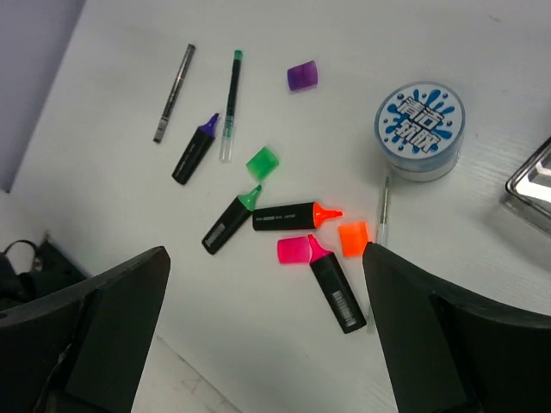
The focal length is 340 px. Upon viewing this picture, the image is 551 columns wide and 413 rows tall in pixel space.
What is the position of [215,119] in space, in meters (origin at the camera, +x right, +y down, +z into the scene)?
(-0.075, -0.110, 0.415)

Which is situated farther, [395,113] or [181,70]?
[181,70]

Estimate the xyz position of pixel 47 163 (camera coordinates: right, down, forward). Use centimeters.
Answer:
(-39.2, -7.7, 57.5)

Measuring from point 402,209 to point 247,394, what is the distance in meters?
0.247

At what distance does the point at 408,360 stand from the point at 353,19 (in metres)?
0.363

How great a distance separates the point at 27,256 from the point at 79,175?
0.170 metres

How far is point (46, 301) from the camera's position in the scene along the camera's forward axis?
0.086 m

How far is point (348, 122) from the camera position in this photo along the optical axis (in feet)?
1.139

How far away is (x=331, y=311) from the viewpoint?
32.8 centimetres

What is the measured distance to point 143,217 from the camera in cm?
45.8

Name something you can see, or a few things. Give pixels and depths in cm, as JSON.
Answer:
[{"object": "orange marker", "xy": [288, 215], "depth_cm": 34.8}]

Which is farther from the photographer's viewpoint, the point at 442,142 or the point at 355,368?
the point at 355,368

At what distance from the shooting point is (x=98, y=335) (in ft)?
0.296

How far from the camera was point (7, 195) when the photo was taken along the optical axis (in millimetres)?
621

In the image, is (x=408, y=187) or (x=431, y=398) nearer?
(x=431, y=398)

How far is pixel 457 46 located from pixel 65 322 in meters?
0.363

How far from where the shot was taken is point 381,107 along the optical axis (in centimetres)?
26.4

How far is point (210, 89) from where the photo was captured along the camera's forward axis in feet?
1.428
